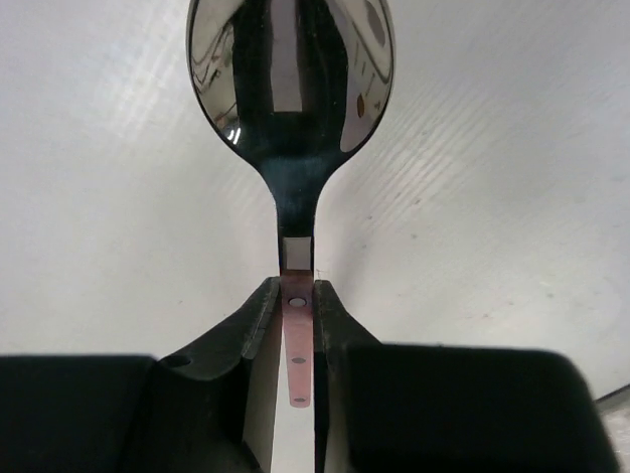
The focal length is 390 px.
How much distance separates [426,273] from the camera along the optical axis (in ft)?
0.674

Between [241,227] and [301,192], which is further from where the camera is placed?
[241,227]

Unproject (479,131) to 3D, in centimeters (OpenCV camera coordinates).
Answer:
(6.7, -4.3, 16.1)

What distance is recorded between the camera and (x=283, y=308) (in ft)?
0.449

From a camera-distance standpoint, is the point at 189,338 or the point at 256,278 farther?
the point at 189,338

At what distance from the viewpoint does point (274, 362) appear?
0.119 metres

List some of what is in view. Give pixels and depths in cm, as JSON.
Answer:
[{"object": "silver spoon", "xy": [291, 76], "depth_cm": 10.0}]

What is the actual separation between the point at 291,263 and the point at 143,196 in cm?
9.5

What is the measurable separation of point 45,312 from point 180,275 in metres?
0.095

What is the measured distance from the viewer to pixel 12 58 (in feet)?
0.490

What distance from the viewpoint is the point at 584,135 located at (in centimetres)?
16.1

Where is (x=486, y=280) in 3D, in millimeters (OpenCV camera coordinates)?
(90, 23, 207)

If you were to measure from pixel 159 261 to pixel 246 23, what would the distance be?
0.144 metres

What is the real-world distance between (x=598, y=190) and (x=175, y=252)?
0.202 meters

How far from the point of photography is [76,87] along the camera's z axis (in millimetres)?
155

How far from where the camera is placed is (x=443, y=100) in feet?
0.508

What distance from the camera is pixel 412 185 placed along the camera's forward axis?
0.580 feet

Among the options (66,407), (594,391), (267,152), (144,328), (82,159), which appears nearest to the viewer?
(66,407)
